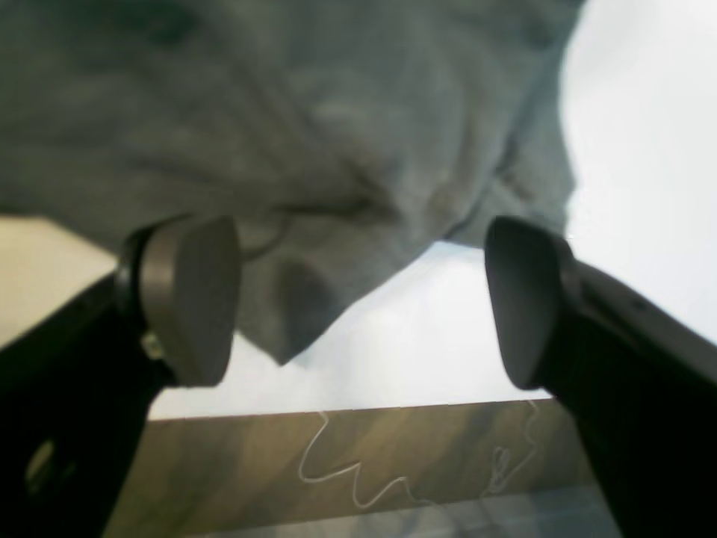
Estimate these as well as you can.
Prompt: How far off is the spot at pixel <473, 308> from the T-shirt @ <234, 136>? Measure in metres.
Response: 0.138 metres

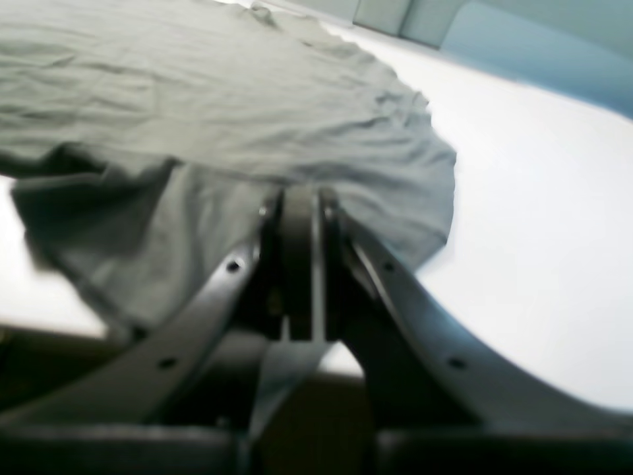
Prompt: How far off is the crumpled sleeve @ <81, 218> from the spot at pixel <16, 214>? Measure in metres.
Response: 0.031 metres

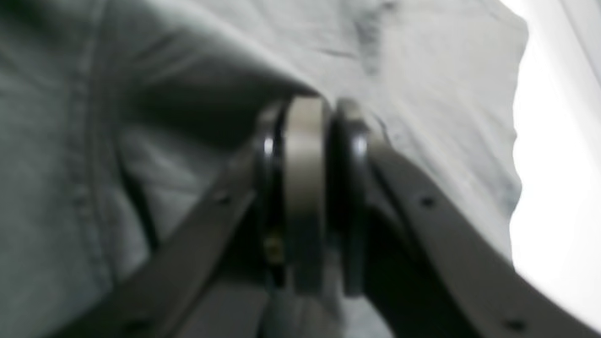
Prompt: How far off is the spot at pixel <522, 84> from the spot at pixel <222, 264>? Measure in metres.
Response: 0.327 metres

